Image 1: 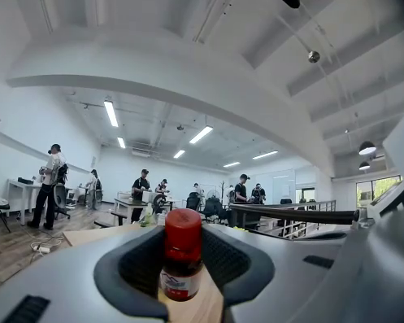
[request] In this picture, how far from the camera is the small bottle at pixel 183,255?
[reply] About 0.3 feet
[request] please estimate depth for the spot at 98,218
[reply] About 7.8 feet
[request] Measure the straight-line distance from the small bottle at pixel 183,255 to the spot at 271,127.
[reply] About 7.6 feet
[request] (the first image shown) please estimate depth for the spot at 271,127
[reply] About 6.4 feet
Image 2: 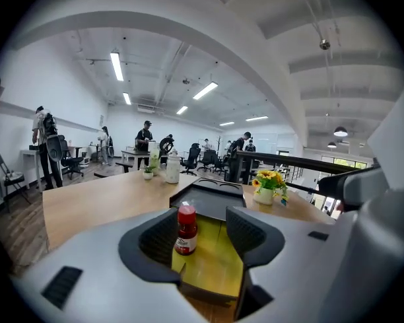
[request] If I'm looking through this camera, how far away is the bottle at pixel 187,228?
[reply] About 0.5 feet
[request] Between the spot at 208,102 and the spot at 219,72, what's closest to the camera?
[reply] The spot at 219,72
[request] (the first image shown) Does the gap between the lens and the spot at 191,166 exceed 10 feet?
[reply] Yes
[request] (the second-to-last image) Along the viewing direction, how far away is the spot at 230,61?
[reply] About 6.2 feet
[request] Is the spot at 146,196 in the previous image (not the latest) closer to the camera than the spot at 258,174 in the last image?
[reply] No
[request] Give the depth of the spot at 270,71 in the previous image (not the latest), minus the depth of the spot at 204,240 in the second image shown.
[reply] 6.6 feet
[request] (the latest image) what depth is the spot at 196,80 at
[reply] About 9.7 feet
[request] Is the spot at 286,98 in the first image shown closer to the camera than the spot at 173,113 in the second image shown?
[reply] Yes
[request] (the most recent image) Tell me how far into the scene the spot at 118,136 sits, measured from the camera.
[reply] About 12.6 feet
